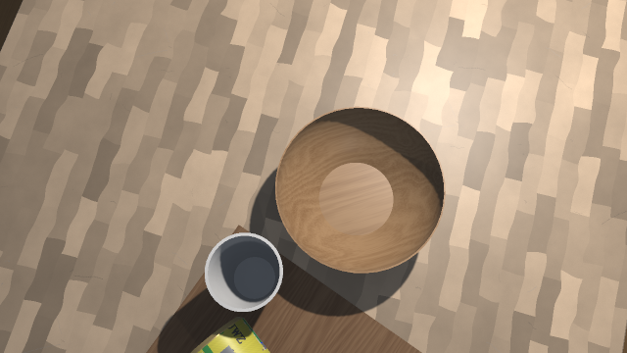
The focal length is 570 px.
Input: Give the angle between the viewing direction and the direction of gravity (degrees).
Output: about 13 deg
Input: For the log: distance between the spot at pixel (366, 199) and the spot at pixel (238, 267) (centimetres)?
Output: about 16.2 centimeters
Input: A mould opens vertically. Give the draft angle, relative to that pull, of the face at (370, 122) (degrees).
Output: about 29 deg
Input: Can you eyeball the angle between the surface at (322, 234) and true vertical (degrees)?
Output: about 48 deg
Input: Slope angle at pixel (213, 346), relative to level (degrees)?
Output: about 3 deg
